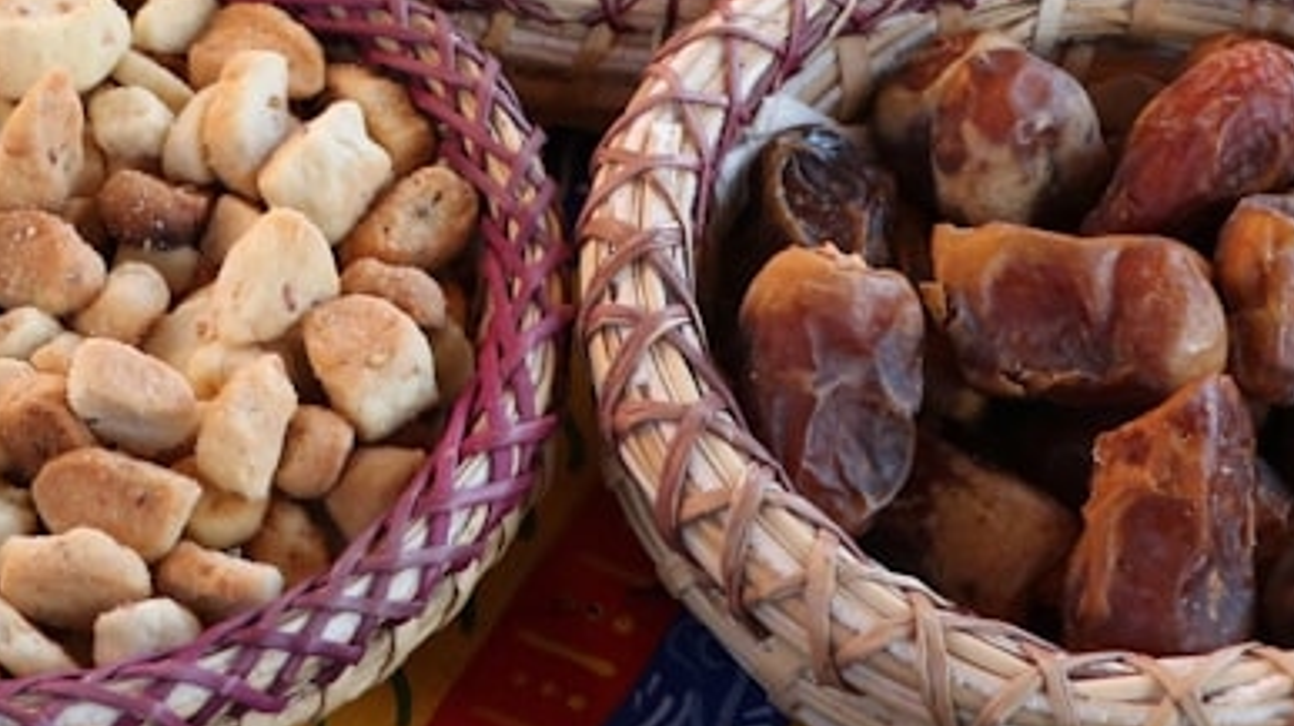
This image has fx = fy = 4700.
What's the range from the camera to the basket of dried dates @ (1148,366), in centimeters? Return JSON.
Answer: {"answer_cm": 66.0}
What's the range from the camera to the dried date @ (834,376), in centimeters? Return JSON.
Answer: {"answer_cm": 65.6}
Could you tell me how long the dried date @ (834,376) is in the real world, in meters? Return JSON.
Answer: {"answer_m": 0.040}
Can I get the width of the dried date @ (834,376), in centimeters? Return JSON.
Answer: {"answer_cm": 2.5}
